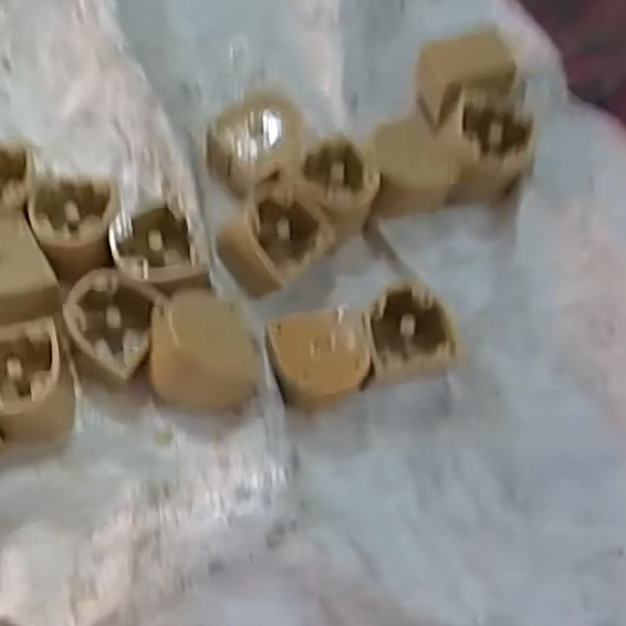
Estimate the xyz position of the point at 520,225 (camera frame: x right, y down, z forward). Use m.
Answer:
(0.115, -0.049, 0.458)

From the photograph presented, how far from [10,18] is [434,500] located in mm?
395

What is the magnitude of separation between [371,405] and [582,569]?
13.0cm

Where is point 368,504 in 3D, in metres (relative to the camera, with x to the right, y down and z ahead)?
(0.025, 0.096, 0.373)

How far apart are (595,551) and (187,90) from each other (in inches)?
13.87

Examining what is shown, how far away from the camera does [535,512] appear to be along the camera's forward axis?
0.40m

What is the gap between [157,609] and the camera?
325 mm

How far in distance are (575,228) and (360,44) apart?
0.589ft

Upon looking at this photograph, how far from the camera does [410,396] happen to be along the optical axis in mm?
416

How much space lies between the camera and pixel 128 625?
323mm

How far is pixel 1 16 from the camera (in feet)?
1.55

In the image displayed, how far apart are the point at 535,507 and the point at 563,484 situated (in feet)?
0.06

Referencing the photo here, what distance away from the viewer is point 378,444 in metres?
0.40

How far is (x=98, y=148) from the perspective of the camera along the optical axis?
447mm

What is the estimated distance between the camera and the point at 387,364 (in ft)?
1.25

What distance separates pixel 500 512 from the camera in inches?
15.71

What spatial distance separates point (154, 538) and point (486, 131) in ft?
0.96

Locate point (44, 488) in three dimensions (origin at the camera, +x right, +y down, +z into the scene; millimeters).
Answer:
(-134, 88, 351)
